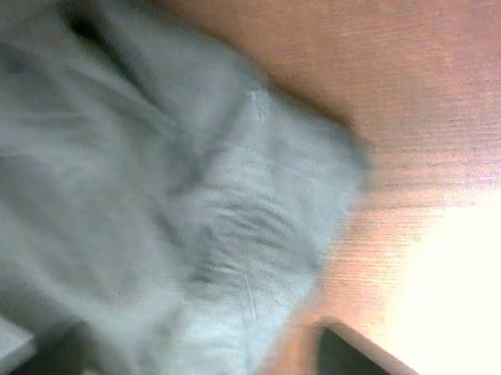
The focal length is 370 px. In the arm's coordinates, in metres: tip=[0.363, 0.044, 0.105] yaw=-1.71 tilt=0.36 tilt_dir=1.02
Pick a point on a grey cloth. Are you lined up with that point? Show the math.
Grey cloth: pixel (89, 178)
Where the gripper would land: (269, 211)
Gap right in the image ≈ -0.114 m
Gap up in the image ≈ 0.009 m
Image right, in the arm's axes = (cos(yaw), sin(yaw)) = (cos(-1.71), sin(-1.71)) = (-0.139, -0.990)
Image up, in the arm's axes = (-sin(yaw), cos(yaw)) = (0.990, -0.139)
Move = gap right · image right + gap up · image up = -0.114 · (-0.139, -0.990) + 0.009 · (0.990, -0.139) = (0.025, 0.112) m
Goal = tip + move = (0.363, 0.044) + (0.025, 0.112) = (0.388, 0.156) m
Length of the move = √(0.025² + 0.112²) = 0.115 m
Lined up (within 0.02 m)? 0.115 ≥ 0.02, so no
